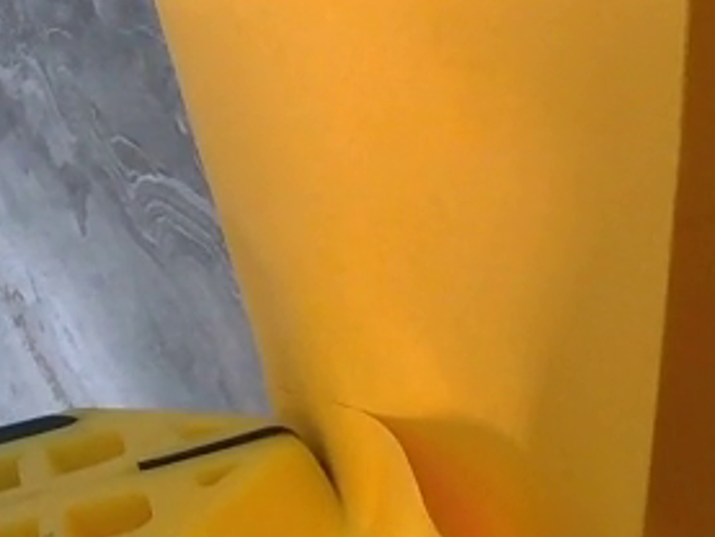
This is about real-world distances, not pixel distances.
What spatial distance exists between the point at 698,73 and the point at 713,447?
0.03 metres

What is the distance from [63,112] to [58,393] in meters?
0.10

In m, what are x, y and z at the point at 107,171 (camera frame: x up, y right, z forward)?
(0.018, -0.045, 0.192)

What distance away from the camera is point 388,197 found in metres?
0.11

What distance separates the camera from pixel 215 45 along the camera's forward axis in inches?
5.28

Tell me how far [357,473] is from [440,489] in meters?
0.02

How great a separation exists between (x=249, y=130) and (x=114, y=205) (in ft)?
0.23

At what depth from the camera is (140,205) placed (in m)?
0.18

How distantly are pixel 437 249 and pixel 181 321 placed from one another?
0.09 metres

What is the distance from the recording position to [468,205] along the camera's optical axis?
0.10 m

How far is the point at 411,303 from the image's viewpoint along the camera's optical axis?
0.372ft

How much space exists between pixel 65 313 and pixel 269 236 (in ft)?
0.40

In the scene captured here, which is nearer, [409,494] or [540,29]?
[540,29]

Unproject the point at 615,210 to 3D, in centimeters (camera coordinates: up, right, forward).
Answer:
(0.5, 2.1, 8.1)

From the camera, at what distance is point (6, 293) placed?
29.0 cm

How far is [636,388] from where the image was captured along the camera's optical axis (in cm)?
8.5

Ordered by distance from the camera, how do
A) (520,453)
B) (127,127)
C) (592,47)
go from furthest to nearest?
(127,127) → (520,453) → (592,47)

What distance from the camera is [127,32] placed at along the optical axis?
163 mm

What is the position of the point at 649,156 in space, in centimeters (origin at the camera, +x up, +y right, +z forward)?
(0.9, 2.3, 7.7)

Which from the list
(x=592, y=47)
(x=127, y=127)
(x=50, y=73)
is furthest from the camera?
(x=50, y=73)

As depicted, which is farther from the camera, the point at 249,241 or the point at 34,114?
the point at 34,114

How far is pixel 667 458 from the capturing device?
8.4cm

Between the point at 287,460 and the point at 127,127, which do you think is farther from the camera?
the point at 127,127
